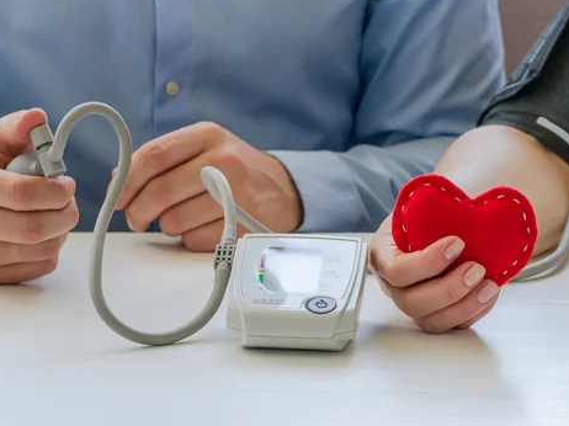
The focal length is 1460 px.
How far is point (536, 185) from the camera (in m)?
1.34
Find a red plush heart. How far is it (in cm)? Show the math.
Location: (469, 222)
Endpoints: (397, 203), (535, 243)
Size in the image = sqrt((535 - 397)**2 + (243 - 203)**2) = 144 px
Actual size ~ 10.5 cm
Distance from the camera = focal length * actual size / size in the image = 1460 * 10.5 / 144 = 106.5 cm
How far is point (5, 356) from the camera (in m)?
1.05
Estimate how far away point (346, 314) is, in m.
1.05
